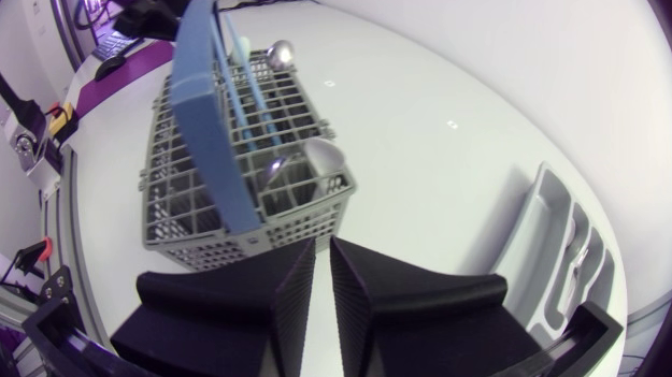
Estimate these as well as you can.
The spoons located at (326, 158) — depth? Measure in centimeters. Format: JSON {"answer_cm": 16.4}
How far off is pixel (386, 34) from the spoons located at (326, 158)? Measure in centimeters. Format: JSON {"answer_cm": 62.2}
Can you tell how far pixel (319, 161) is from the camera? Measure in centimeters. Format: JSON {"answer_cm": 16.4}
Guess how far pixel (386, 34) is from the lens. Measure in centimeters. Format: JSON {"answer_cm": 59.5}
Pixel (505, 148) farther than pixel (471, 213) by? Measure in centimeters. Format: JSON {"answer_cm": 8.5}
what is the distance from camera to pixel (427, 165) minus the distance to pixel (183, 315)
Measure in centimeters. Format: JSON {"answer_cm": 29.6}
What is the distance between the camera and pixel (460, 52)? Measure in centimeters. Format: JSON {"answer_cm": 51.8}
